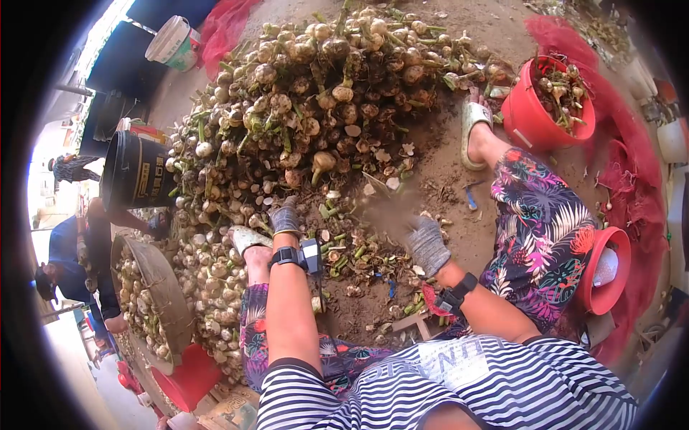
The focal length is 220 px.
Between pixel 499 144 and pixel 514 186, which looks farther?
pixel 499 144

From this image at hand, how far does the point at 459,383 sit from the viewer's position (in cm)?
18.7

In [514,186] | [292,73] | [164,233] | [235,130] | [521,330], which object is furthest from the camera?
[164,233]

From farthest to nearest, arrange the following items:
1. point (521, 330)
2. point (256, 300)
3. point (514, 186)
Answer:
point (256, 300), point (514, 186), point (521, 330)

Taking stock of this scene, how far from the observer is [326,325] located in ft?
2.31

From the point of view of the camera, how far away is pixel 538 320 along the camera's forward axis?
25.0 centimetres

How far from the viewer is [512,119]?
0.48 m

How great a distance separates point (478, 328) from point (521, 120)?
0.54 meters

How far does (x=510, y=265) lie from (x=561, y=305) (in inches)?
4.87

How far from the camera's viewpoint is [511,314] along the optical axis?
264mm

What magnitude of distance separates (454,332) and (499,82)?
774mm

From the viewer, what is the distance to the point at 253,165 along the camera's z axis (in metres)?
0.67

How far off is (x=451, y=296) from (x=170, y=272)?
903 mm

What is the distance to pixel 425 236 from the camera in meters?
0.34

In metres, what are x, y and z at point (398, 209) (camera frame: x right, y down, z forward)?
(0.095, -0.034, 0.625)

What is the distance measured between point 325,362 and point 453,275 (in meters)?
0.34

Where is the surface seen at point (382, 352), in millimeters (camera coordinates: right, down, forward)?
(43, 320, 470)

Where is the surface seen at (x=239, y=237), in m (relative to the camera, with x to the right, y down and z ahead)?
(-0.409, 0.052, 0.640)

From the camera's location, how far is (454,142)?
599 millimetres

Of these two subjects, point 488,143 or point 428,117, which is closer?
point 488,143

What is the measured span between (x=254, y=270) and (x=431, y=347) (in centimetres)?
53.0

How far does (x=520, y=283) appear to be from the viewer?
27.9 cm

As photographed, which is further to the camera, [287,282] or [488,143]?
[488,143]
